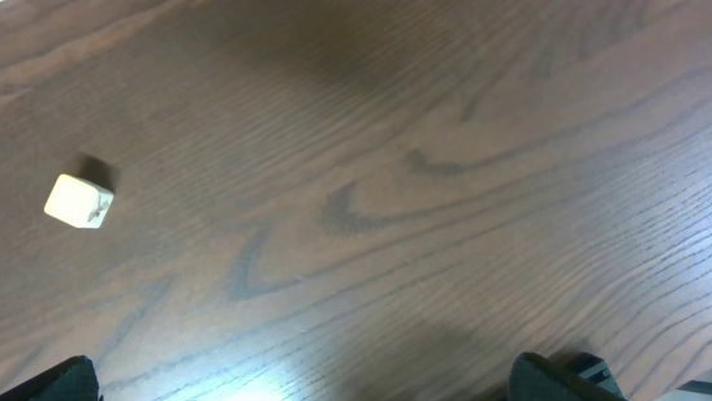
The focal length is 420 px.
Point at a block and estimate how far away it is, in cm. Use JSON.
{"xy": [80, 202], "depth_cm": 29.6}
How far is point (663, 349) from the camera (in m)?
0.337
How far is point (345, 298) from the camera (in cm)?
33.1
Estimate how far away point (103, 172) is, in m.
0.327
